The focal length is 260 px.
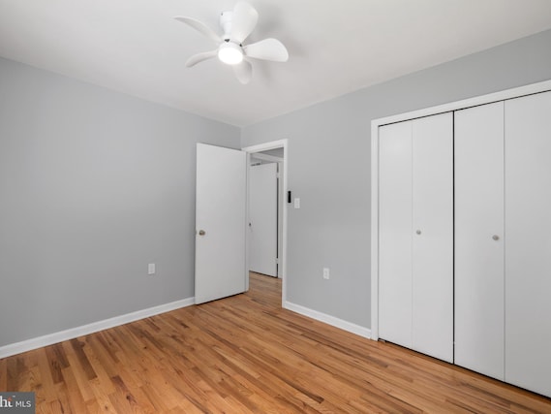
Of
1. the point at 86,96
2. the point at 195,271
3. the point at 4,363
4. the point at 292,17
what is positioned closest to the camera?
the point at 292,17

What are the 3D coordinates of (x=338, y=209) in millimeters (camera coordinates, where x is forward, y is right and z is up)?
(2812, 676, -31)

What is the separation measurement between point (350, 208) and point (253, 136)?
74.1 inches

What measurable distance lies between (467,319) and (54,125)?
3.91m

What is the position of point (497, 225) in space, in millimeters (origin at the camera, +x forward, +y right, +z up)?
(1912, 1627, -135)

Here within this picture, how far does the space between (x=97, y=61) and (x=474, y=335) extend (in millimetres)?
3755

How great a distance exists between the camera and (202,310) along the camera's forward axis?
3.22 metres

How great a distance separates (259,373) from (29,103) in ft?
9.79

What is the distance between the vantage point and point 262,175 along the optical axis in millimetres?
4987

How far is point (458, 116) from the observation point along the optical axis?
2.08 meters

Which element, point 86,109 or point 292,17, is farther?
point 86,109

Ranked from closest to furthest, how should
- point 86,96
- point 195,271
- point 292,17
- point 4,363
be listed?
1. point 292,17
2. point 4,363
3. point 86,96
4. point 195,271

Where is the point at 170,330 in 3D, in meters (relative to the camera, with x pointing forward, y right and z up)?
(2.70, -1.07, -1.26)

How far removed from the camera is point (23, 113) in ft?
7.53

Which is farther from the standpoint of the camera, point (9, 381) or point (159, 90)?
point (159, 90)

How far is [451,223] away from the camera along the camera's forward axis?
2109 mm

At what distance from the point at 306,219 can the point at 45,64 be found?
9.39 feet

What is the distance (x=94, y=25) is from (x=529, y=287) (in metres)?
3.45

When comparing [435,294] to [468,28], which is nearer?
[468,28]

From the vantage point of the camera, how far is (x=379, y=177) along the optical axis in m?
2.52

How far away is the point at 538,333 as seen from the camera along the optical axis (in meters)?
1.75

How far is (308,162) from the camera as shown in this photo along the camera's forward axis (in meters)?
3.11

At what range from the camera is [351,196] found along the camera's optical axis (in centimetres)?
271
